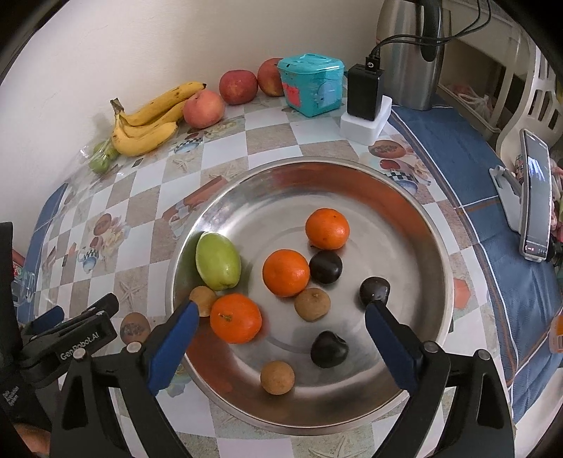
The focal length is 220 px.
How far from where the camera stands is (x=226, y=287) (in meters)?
0.173

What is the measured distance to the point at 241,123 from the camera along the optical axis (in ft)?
0.990

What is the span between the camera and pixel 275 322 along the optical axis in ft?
0.555

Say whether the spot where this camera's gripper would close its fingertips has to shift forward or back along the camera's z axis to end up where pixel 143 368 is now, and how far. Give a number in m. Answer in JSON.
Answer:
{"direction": "back", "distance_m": 0.072}

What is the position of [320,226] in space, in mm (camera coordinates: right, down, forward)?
(32, -13, 169)

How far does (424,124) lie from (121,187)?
51.9 cm

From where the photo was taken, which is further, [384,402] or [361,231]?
[361,231]

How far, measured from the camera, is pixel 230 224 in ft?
0.679

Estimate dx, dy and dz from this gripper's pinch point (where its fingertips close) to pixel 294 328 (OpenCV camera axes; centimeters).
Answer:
(1.0, 3.2, 3.5)

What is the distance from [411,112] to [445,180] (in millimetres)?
160

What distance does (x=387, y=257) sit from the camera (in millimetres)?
175

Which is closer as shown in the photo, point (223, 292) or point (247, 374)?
point (247, 374)

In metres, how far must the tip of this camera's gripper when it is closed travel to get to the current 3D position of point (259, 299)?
0.055

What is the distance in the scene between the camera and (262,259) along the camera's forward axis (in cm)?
19.6

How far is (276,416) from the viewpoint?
114 mm

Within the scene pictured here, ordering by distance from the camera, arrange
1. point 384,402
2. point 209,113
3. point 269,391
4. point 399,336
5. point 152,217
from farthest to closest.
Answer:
point 209,113
point 152,217
point 269,391
point 384,402
point 399,336

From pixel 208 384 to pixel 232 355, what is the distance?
36 millimetres

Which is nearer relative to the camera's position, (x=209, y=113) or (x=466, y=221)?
(x=466, y=221)

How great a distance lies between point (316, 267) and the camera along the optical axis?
0.165 metres

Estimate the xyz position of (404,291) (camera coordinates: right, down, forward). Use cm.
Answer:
(10.5, 4.1, 15.8)

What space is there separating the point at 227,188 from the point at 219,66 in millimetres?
346

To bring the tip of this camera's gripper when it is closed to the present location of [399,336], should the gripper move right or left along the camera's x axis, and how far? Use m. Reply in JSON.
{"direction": "right", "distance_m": 0.048}

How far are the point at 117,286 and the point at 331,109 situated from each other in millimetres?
392

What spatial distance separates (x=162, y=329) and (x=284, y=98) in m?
0.389

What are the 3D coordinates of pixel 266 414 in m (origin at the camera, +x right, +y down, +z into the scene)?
(-0.010, 0.119, 0.115)

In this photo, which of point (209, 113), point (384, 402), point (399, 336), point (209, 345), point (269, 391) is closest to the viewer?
point (399, 336)

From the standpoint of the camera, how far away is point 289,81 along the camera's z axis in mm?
245
